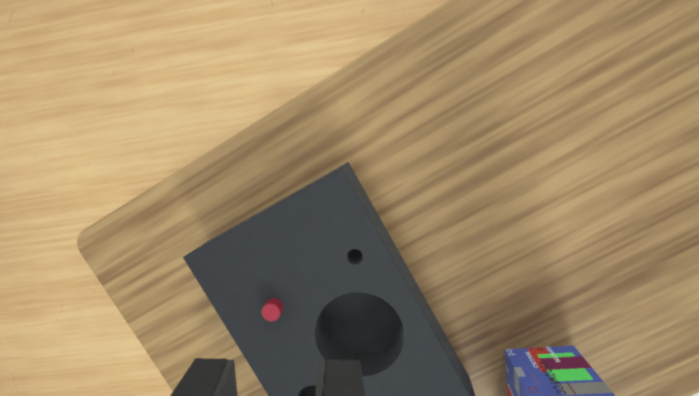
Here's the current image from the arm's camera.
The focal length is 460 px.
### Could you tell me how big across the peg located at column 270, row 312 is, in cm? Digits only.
0.8

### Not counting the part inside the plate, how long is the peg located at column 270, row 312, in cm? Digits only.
0.6

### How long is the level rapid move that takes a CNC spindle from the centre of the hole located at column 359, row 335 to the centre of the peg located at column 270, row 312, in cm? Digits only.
3.9

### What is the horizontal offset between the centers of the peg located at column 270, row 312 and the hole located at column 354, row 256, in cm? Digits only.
4.2

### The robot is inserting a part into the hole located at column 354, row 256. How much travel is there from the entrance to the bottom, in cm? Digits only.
1.0

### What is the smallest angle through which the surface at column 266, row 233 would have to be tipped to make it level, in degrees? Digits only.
0

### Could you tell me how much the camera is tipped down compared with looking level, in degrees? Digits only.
80

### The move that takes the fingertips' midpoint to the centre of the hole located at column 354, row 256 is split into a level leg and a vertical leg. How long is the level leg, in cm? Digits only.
0.9

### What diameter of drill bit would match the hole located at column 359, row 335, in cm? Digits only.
3.9

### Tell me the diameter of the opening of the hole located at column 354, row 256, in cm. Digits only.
0.7

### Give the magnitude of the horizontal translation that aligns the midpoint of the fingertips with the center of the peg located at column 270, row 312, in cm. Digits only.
3.5

